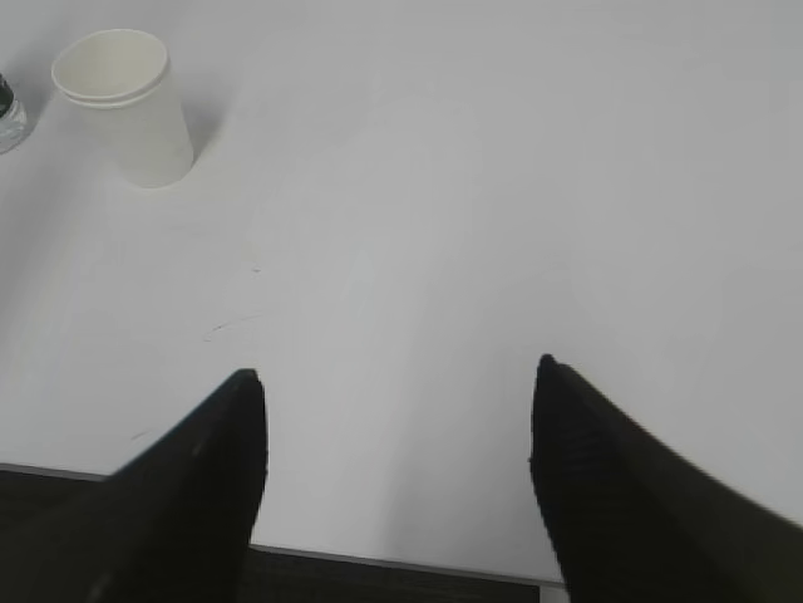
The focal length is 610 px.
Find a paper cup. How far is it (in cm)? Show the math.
Location: (113, 74)
Edge pixels: (96, 134), (170, 77)
Size in the image = sqrt((170 - 96)**2 + (134 - 77)**2) = 93 px
Physical size ~ 6.0 cm
Depth = focal length * physical size / size in the image = 610 * 6.0 / 93 = 39.4 cm
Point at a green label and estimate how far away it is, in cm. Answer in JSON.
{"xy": [6, 97], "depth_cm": 46.5}
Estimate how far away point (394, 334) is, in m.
0.376
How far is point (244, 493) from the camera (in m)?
0.104
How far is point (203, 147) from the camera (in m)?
0.473
